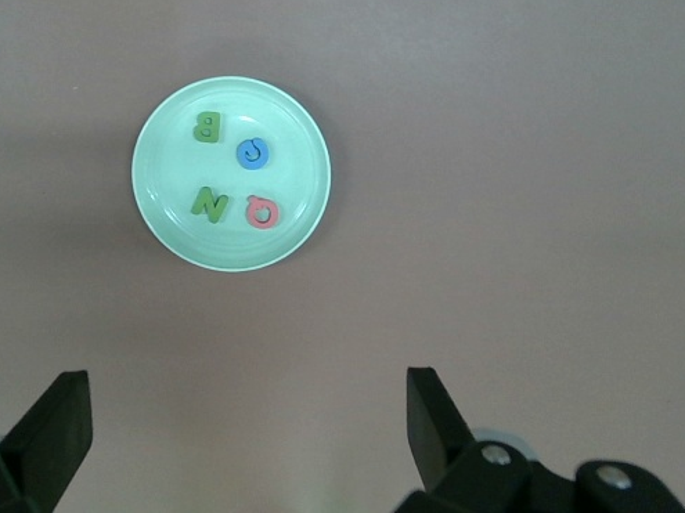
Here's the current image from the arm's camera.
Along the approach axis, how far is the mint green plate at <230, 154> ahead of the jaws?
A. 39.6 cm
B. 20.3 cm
A.
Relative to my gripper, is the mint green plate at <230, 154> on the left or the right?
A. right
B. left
B.
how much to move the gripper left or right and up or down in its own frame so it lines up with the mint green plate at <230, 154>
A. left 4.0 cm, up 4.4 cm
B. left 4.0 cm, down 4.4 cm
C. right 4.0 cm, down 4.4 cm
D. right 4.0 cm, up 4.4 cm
A.
